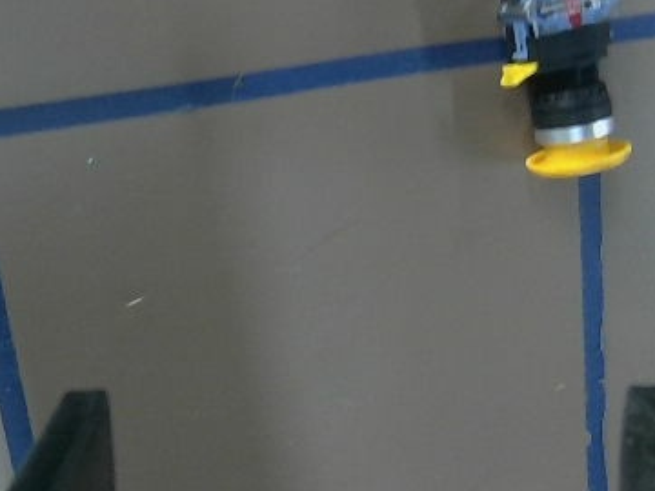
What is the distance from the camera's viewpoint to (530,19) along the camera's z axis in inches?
11.82

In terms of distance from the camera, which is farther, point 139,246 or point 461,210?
point 461,210

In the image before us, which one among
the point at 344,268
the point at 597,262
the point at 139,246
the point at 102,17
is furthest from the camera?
the point at 597,262

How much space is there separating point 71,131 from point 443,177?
0.470ft

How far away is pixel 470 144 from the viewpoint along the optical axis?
1.110ft

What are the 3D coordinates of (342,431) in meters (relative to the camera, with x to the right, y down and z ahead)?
(0.006, 0.078, 0.360)

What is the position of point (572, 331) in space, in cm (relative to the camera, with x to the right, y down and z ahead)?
(10.5, 3.7, 37.3)

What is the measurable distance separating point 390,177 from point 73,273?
12.6 cm

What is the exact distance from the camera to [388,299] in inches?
13.69

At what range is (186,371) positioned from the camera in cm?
33.6

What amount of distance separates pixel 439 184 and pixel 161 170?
0.11 meters

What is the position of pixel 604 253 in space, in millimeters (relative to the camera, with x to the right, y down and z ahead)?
(118, 3, 366)

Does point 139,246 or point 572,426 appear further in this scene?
point 572,426

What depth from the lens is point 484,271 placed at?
0.35 meters

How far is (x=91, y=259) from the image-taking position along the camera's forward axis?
31.5cm

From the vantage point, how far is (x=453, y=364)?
36.3 cm

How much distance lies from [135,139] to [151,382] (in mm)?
96

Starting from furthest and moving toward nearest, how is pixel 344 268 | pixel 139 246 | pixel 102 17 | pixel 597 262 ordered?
pixel 597 262 > pixel 344 268 > pixel 139 246 > pixel 102 17

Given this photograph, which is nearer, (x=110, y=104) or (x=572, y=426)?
(x=110, y=104)

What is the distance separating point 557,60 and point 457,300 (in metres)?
0.11

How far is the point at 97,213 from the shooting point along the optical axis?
31.0cm

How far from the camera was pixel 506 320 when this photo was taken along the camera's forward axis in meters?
0.36

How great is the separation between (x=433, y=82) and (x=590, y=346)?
0.14 metres
